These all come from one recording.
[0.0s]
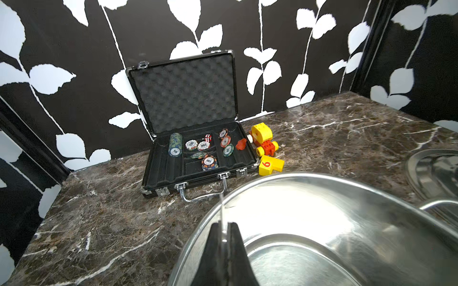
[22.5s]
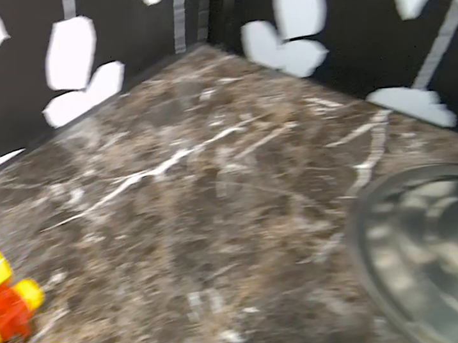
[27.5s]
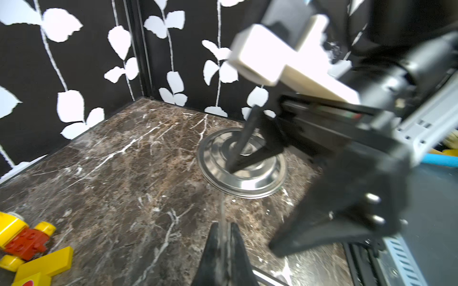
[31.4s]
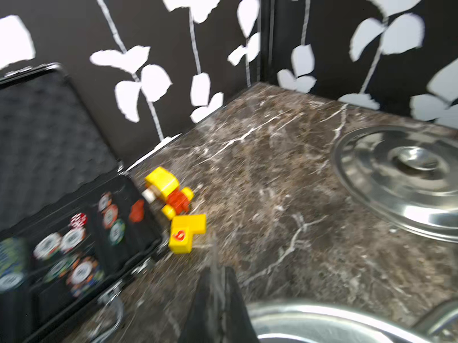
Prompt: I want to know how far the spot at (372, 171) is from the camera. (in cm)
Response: 38.5 centimetres

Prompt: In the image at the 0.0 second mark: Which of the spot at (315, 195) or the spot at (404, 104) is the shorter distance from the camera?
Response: the spot at (315, 195)

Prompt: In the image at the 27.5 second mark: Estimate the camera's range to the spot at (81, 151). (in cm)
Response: 43.1 centimetres

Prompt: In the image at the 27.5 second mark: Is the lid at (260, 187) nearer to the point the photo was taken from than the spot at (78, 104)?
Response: yes

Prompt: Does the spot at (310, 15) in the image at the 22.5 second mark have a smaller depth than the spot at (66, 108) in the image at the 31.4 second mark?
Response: no

